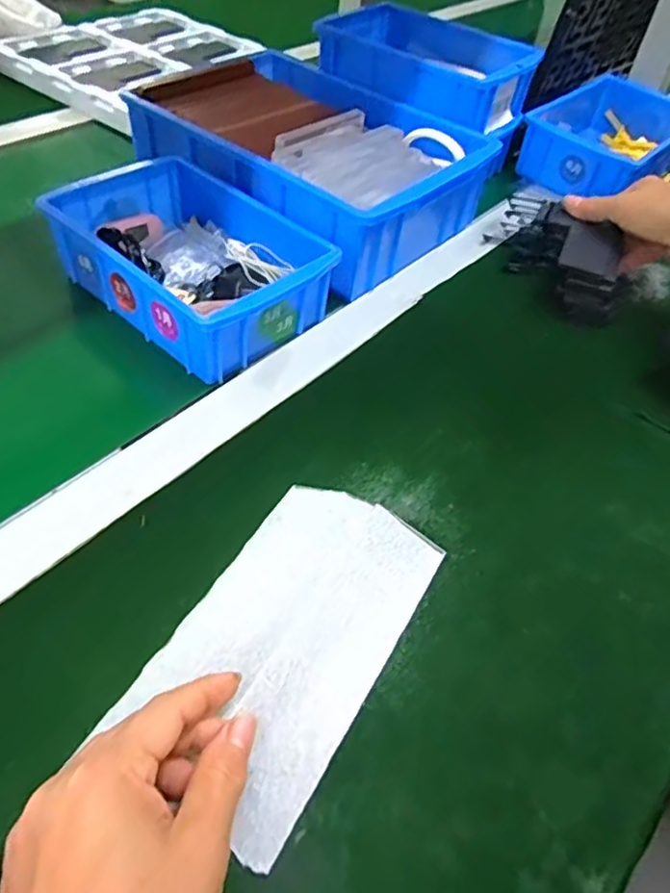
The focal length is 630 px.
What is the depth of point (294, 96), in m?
0.54
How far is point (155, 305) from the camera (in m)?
0.45
